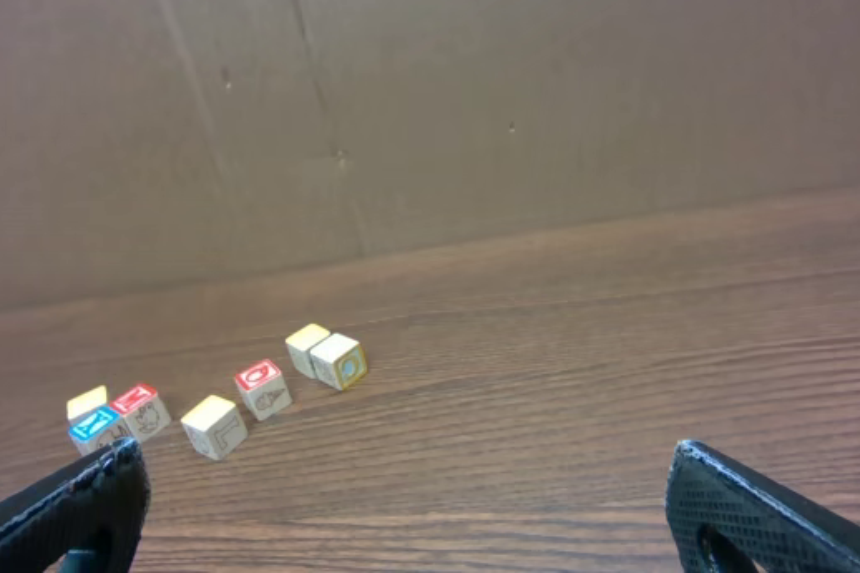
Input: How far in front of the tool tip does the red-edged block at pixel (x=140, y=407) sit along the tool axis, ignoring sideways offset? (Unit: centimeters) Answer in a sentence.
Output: For the fingertips to be even with the red-edged block at pixel (x=140, y=407), the arm must advance 26.2 centimeters.
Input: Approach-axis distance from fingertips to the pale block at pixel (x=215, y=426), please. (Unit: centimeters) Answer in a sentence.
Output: Projected onto the approach axis, the distance from the fingertips to the pale block at pixel (x=215, y=426) comes to 22.6 centimeters.
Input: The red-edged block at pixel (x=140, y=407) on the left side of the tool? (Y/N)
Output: Y
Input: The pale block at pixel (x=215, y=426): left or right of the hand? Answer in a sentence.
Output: To reach the pale block at pixel (x=215, y=426), the hand has to go left.
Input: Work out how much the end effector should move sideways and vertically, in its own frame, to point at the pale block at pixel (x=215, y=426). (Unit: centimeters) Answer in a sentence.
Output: The sideways and vertical offset from the gripper's axis to the pale block at pixel (x=215, y=426) is 13.4 centimeters left and 18.4 centimeters down.
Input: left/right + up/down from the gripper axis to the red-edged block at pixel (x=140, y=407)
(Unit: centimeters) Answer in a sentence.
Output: To center the red-edged block at pixel (x=140, y=407) on the tool axis, the gripper moves 20.7 centimeters left and 19.8 centimeters down.
